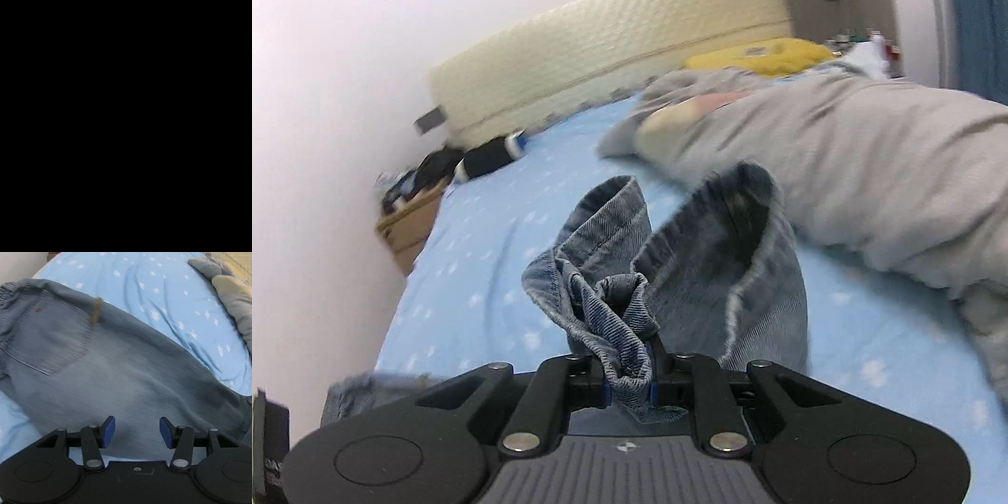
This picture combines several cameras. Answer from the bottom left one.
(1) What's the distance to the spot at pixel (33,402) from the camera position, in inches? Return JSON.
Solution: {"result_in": 7.0}
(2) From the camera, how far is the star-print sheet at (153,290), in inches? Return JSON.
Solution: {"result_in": 15.9}
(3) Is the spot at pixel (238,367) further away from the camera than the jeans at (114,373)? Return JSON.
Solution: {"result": true}
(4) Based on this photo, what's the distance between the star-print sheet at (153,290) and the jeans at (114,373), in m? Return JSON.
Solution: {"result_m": 0.335}
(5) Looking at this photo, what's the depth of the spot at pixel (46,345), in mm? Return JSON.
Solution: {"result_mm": 202}
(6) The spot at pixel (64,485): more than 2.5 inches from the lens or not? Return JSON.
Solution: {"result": false}
